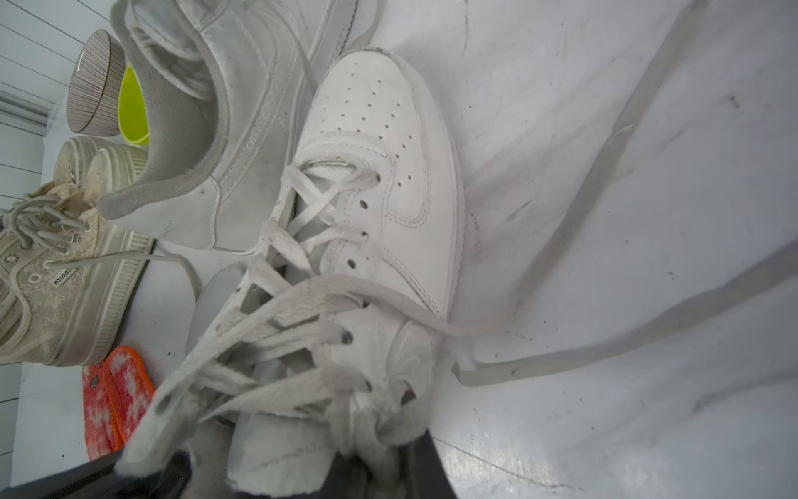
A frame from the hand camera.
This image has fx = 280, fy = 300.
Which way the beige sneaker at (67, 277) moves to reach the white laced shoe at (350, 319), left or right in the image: right.
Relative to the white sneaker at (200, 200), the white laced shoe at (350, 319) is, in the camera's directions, 0.086 metres to the right, 0.045 metres down and 0.058 metres back.
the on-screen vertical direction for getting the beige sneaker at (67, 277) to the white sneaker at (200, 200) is up
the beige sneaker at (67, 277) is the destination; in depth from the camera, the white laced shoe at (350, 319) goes farther
